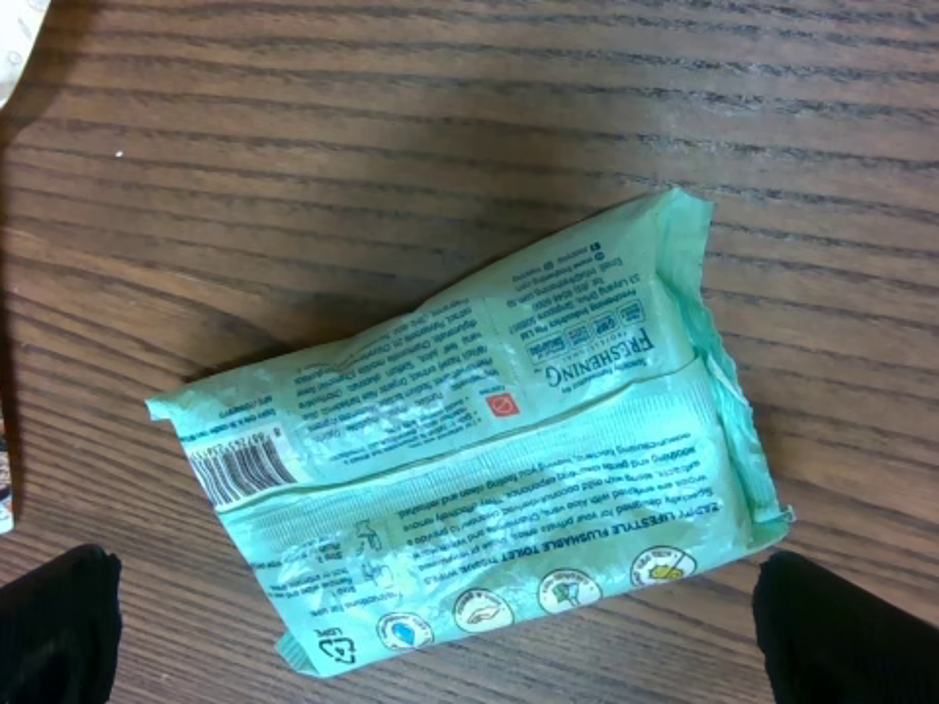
[request] Which is closer to the gripper's fingertips, the packet at 478,468 or the barcode at 237,468?
[reply] the packet
